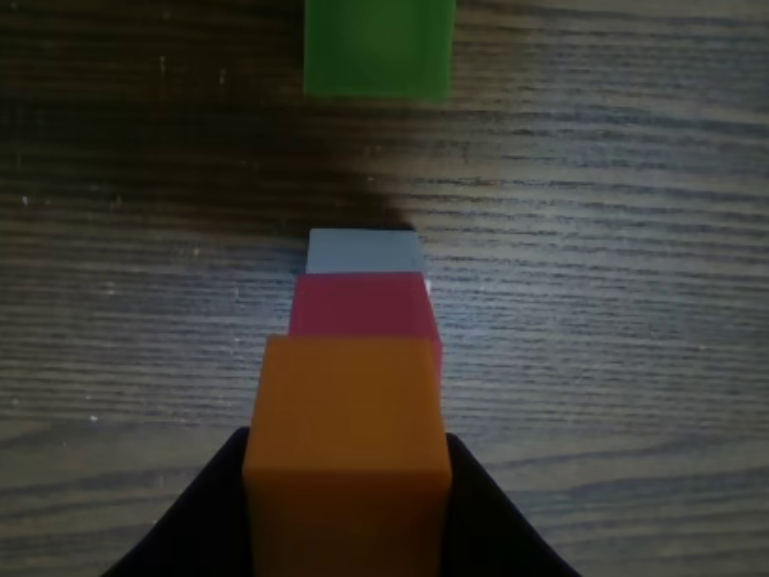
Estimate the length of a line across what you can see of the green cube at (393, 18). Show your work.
Real span ~ 2.6 cm
Endpoints: (304, 16), (454, 21)
Span in the image = sqrt((454 - 304)**2 + (21 - 16)**2) = 150 px
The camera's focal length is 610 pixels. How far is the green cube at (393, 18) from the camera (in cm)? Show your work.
Distance = focal length * real span / span in the image = 610 * 2.6 / 150 = 10.6 cm
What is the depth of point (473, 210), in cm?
14.8
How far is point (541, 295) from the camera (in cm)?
15.7
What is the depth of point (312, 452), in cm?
7.6
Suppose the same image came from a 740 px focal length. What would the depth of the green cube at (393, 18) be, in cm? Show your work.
Distance = focal length * real span / span in the image = 740 * 2.6 / 150 = 12.8 cm
